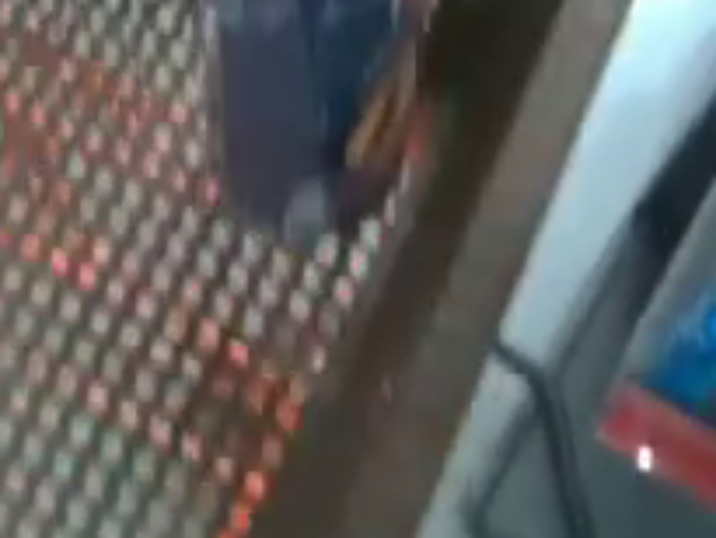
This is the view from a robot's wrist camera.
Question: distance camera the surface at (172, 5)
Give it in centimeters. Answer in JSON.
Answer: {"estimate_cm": 38.3}

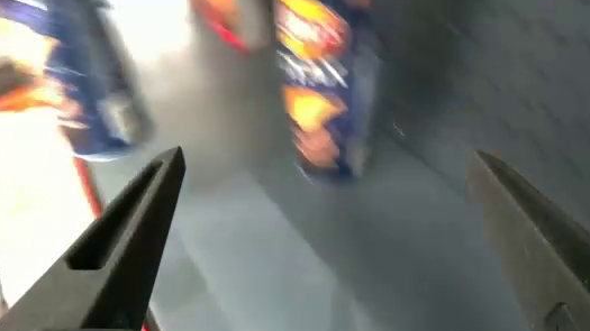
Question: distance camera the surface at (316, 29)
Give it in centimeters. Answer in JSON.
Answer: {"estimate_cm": 24.4}

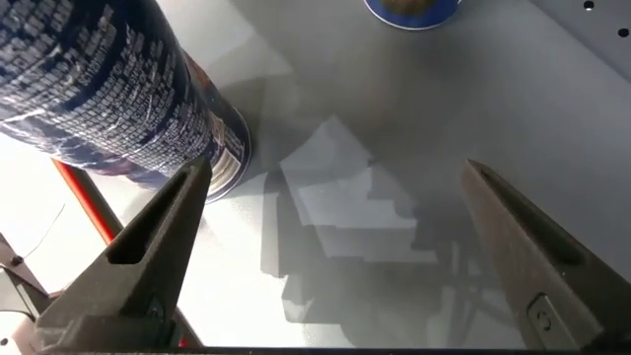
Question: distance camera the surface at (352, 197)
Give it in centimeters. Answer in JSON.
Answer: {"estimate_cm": 19.3}

